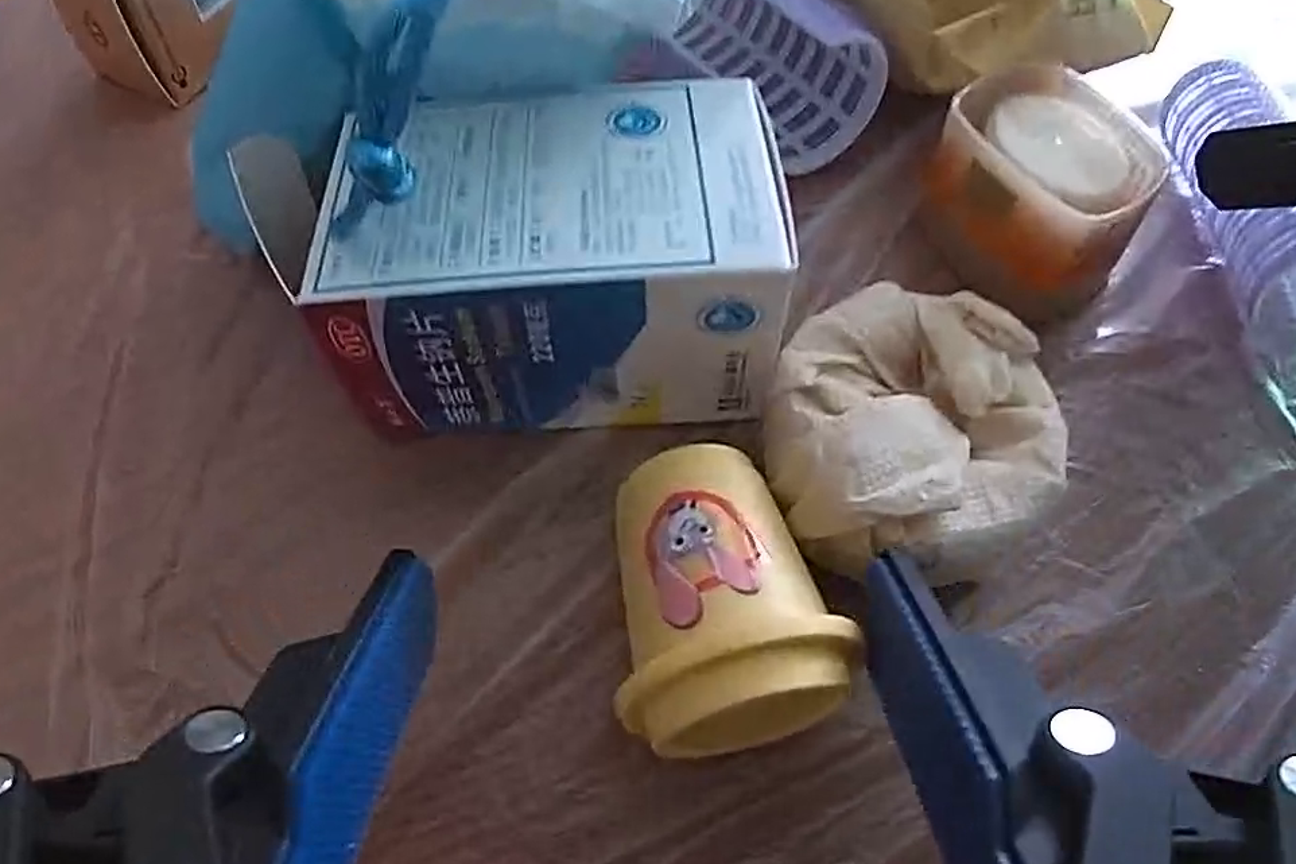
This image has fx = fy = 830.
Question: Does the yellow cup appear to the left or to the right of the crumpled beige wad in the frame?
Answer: Left.

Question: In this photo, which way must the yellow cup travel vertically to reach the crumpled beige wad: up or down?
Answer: Up.

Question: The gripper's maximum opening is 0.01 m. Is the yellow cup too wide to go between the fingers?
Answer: Yes.

